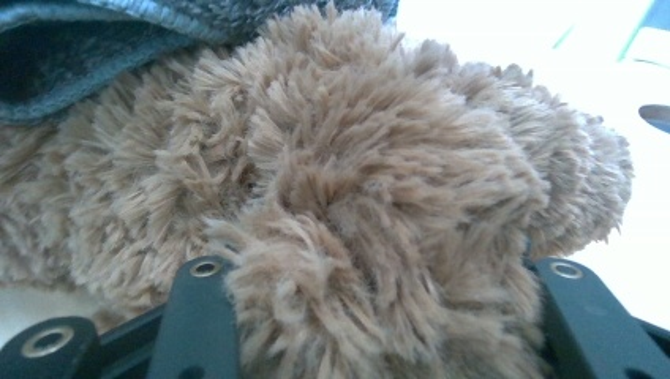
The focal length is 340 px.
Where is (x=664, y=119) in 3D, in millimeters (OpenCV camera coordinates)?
(252, -54, 260)

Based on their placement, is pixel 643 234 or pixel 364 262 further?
pixel 643 234

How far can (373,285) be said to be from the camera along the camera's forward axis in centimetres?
7.1

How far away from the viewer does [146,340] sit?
0.065 m

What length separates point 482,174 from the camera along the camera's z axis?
0.238 ft

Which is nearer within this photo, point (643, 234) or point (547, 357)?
point (547, 357)

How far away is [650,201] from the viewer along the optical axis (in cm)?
20.0

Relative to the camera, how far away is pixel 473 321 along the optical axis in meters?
0.066

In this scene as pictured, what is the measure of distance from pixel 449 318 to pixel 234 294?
0.139ft

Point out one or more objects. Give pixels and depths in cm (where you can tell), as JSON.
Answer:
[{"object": "brown plush", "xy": [356, 158], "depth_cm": 7.7}, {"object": "grey cloth", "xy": [119, 48]}]

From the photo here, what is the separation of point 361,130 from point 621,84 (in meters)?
0.339

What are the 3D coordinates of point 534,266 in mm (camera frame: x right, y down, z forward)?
(42, 16, 71)

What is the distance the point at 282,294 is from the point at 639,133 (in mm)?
299

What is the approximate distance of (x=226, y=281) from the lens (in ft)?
0.229

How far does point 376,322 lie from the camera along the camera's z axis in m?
0.067

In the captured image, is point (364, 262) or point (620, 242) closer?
point (364, 262)

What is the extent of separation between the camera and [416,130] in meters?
0.076
